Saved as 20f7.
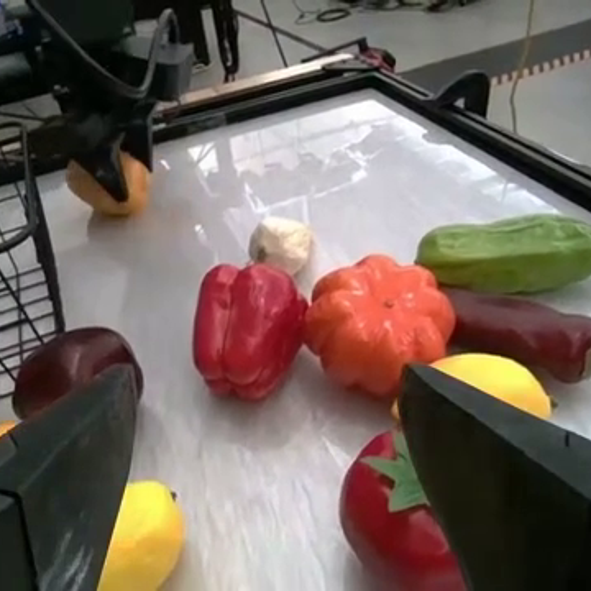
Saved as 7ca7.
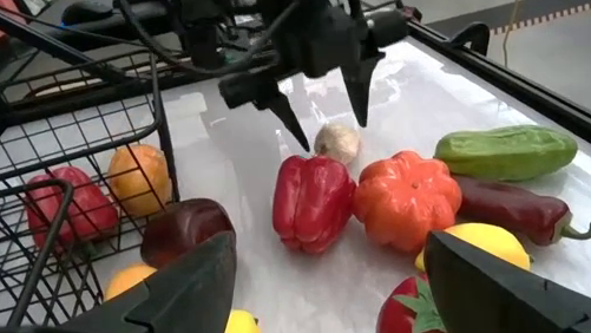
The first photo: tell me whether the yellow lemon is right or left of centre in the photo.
Right
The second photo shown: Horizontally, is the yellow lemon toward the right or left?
Right
